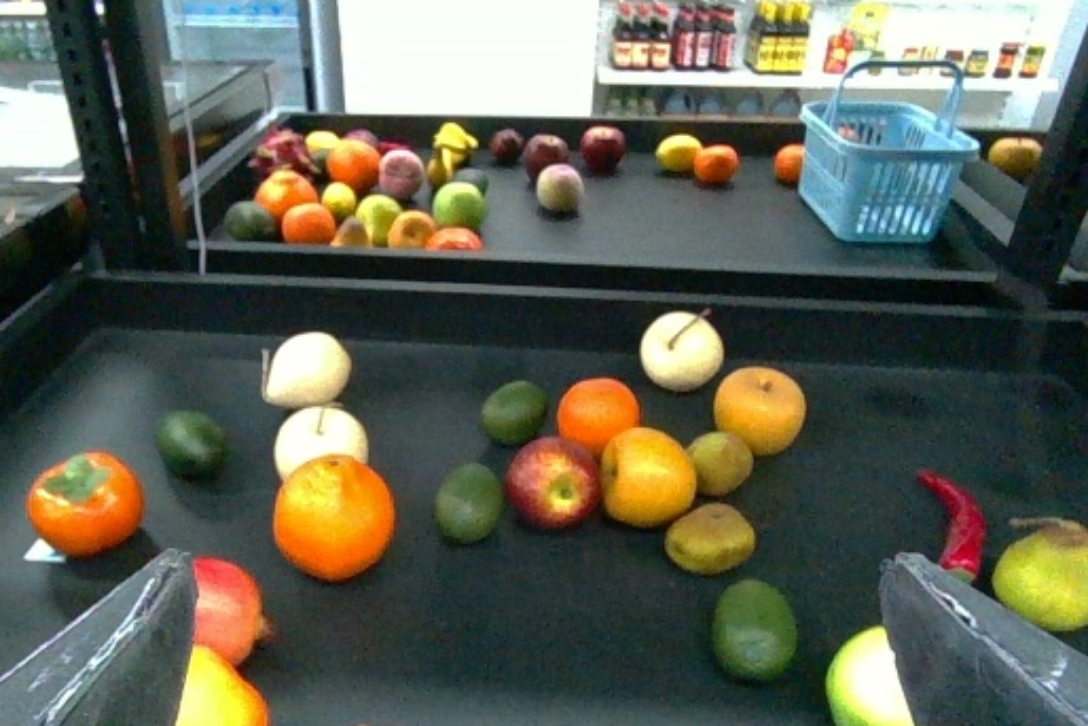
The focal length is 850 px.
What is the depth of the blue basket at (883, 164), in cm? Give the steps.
Physical size: about 30.2 cm
Edge pixels: (807, 152), (976, 152)
Apparent size = 976 - 807 = 169 px
Distance from the camera = focal length * physical size / apparent size = 850 * 30.2 / 169 = 151.9 cm
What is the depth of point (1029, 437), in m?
0.931
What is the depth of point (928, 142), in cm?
163.2
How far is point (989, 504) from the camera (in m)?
0.823
